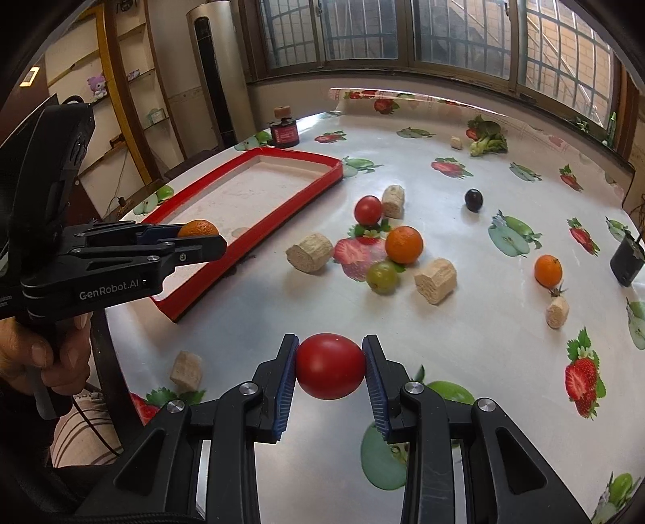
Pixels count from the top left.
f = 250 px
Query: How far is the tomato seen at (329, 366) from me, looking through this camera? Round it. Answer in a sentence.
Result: The tomato seen at (329, 366) lies at roughly 10 centimetres from the camera.
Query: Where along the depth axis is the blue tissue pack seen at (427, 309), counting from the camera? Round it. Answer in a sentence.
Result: This photo doesn't show any blue tissue pack.
